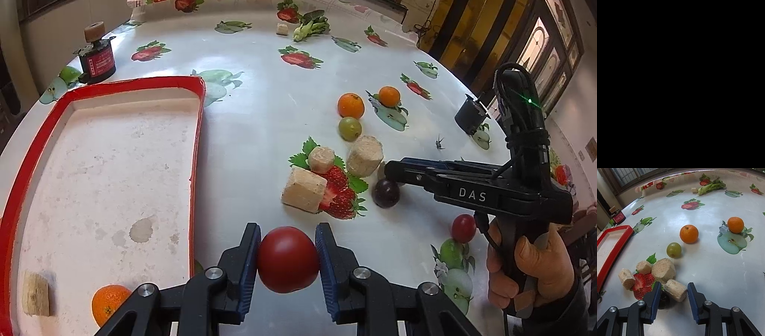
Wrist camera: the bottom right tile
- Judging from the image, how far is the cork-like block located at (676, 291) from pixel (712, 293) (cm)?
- 5.3 centimetres
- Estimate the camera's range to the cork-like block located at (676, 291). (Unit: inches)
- 4.4 inches
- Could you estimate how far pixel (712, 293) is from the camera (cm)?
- 12.1 centimetres
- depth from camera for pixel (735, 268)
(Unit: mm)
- 133 millimetres
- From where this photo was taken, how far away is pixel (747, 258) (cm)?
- 13.6 centimetres
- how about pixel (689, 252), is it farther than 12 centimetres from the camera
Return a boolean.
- true
